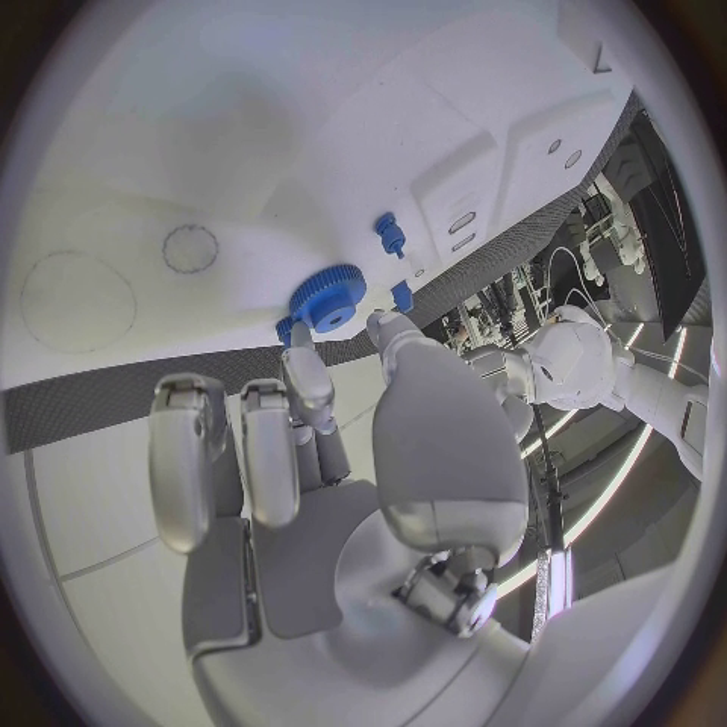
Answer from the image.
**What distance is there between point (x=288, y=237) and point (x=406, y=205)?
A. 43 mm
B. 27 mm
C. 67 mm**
C.

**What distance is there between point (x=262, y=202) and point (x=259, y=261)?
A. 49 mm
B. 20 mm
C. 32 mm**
C.

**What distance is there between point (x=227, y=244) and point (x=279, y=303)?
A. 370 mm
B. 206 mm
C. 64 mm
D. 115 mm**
C.

